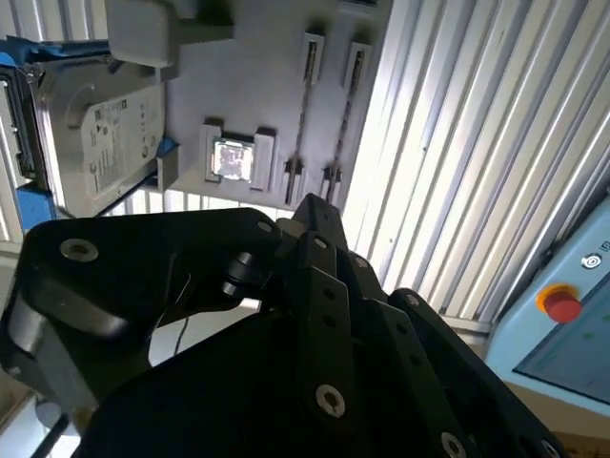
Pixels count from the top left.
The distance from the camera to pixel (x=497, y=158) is 33.8 centimetres.
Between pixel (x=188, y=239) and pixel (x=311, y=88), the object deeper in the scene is pixel (x=311, y=88).
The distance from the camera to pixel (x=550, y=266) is 36.1 centimetres.
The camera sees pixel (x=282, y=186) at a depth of 33.9 centimetres.
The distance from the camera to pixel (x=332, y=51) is 29.8 centimetres.
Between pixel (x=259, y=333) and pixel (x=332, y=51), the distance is 27.4 centimetres.
